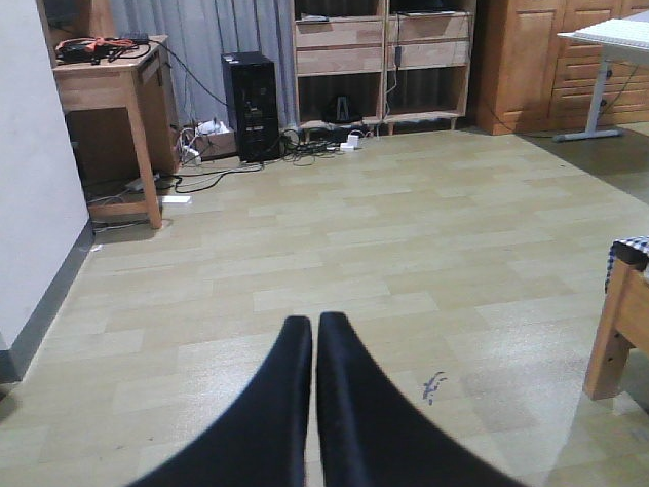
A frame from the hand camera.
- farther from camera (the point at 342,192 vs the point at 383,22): The point at 383,22.
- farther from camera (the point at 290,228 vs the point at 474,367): The point at 290,228.
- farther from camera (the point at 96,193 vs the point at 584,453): The point at 96,193.
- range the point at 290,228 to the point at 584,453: 1.3m.
